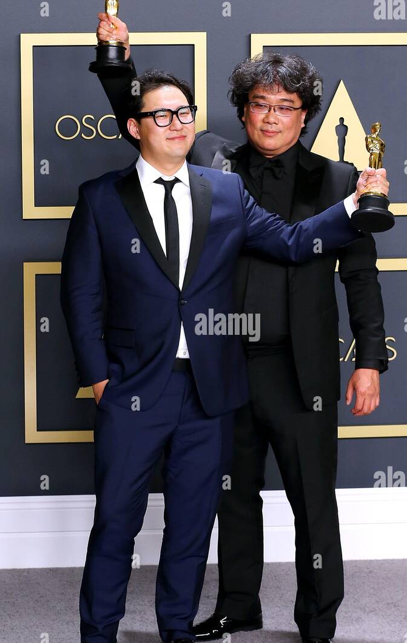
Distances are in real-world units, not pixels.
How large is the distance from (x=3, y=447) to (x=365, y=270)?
5.48 ft

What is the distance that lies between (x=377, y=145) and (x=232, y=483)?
1.14 m

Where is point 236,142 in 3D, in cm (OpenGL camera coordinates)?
(12, 64, -298)

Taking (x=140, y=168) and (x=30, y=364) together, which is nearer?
(x=140, y=168)

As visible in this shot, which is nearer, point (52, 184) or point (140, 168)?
point (140, 168)

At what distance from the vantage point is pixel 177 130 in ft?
7.44

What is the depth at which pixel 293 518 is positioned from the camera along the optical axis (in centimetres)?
338

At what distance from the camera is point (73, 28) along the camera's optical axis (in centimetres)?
325

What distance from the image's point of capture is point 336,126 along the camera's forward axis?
10.9ft

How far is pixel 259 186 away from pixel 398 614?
5.01 ft

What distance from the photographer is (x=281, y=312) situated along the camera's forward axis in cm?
250

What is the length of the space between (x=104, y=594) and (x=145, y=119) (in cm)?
132

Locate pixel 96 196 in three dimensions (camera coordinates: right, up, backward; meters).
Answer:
(-0.30, 0.35, -2.36)

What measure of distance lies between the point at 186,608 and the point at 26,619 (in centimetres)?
71

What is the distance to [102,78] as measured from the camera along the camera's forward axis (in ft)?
7.84

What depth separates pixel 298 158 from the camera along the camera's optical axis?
2575mm

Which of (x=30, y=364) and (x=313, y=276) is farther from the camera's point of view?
(x=30, y=364)

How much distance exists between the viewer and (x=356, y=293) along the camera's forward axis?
8.26 feet

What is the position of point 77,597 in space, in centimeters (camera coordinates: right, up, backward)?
(-46, -101, -301)

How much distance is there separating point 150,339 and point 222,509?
69 centimetres

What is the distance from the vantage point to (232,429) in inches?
98.7
